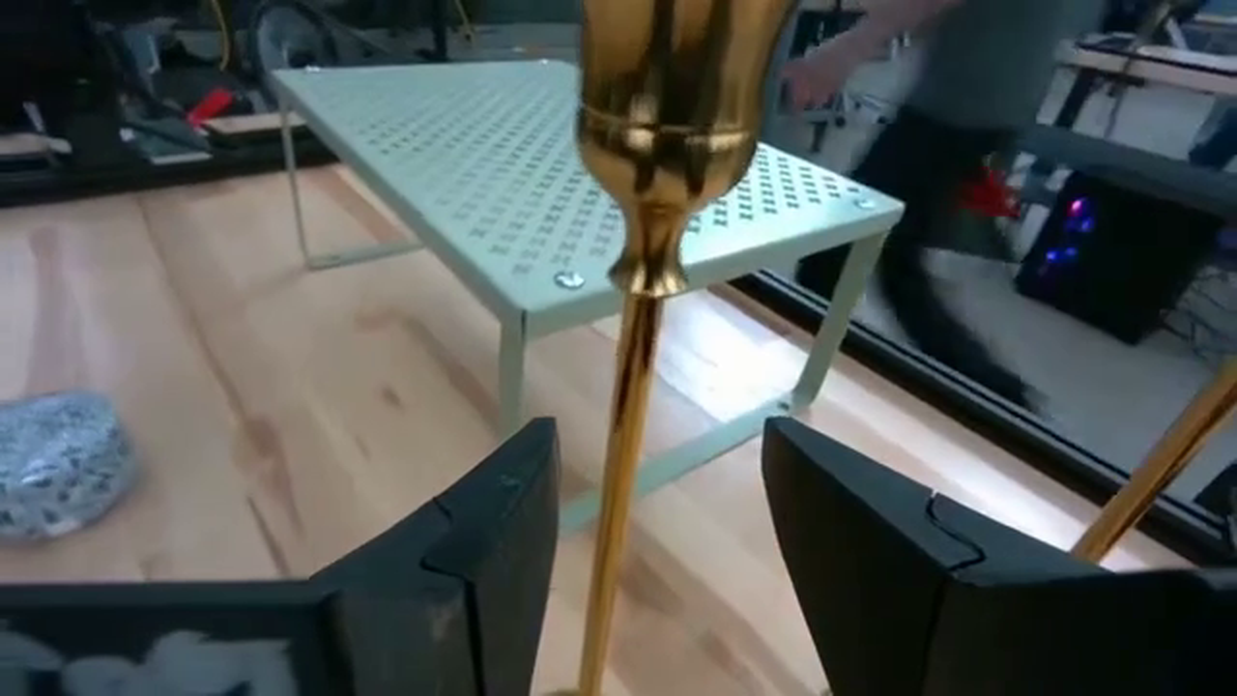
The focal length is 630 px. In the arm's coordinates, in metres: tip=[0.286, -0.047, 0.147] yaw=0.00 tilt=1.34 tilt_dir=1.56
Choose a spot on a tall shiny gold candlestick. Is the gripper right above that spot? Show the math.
Tall shiny gold candlestick: at (629, 368)
Spot straight below the gripper: (677, 452)
Gap right in the picture ≈ -0.009 m
Gap up in the picture ≈ 0.005 m
Picture right, in the arm's axes = (cos(yaw), sin(yaw)) = (cos(0.00), sin(0.00)) = (1.000, 0.000)
Picture up, in the arm's axes = (-sin(yaw), cos(yaw)) = (0.000, 1.000)
Move = gap right * picture right + gap up * picture up = -0.009 * (1.000, 0.000) + 0.005 * (0.000, 1.000) = (-0.009, 0.005) m
New position = tip + move = (0.286, -0.047) + (-0.009, 0.005) = (0.277, -0.042) m
Distance to move = sqrt((-0.009)^2 + 0.005^2) = 0.010 m
Lined up (within 0.02 m)? 0.010 < 0.02, so yes
